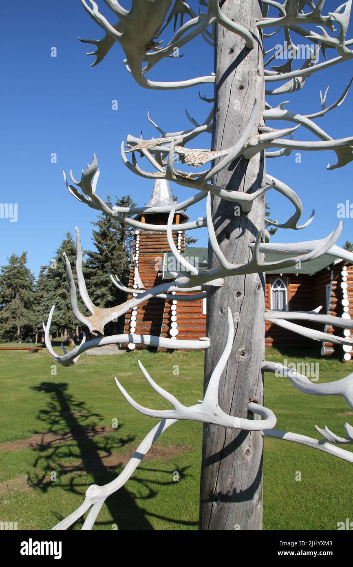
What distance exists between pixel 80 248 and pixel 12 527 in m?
3.63

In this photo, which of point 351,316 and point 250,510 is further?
point 351,316

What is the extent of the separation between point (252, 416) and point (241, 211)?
1.33m

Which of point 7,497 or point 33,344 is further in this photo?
point 33,344

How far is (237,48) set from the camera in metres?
2.50

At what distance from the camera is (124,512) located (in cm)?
455

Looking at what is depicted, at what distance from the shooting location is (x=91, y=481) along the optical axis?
530 centimetres

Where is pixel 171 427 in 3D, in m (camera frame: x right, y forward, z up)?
(-0.10, 7.93, -3.14)

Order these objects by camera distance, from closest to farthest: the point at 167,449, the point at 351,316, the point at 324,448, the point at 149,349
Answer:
the point at 324,448 → the point at 167,449 → the point at 351,316 → the point at 149,349

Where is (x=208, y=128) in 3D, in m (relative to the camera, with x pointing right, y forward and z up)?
(0.25, 2.84, 1.21)

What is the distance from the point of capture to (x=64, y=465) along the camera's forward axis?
5961mm

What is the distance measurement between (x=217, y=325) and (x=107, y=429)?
6.15 metres

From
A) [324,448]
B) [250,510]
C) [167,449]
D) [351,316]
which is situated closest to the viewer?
[324,448]

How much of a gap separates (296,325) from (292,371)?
0.47m

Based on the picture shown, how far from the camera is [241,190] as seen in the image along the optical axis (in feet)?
7.88

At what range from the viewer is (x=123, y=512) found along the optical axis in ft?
14.9

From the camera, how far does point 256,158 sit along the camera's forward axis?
244 cm

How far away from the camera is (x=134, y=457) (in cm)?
221

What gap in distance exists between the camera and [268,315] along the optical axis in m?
2.53

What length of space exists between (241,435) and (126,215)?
6.07 ft

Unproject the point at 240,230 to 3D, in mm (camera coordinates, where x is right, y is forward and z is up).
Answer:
(420, 2398, 347)

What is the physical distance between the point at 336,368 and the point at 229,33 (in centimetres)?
1218

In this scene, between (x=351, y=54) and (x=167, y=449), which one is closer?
(x=351, y=54)
